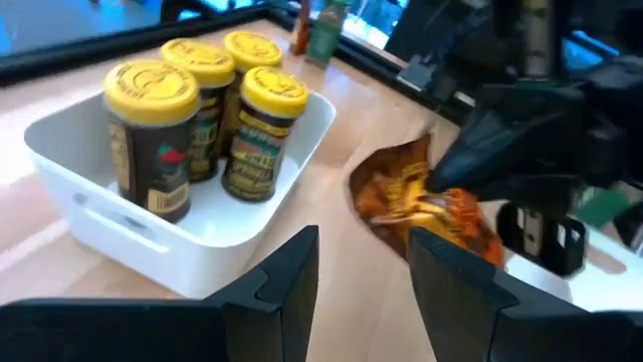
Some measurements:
Question: is the camera less than 20 inches away from the point at (81, 248)
Yes or no?
Answer: Yes

Question: Based on this photo, what's the distance between the point at (267, 177) and the point at (323, 114)?
Answer: Around 3.3 inches

Question: Quick one: the point at (267, 177) nearer the lens than the point at (84, 295)? Yes or no?
Answer: No

Question: How far off is the point at (323, 114) from whoever took this picture?
Answer: Around 12.0 inches

Question: is the camera less than 6.1 inches away from the point at (51, 237)
Yes or no?
Answer: No

Question: Looking at this photo, what's the depth of the point at (106, 183)?
Answer: Around 9.8 inches

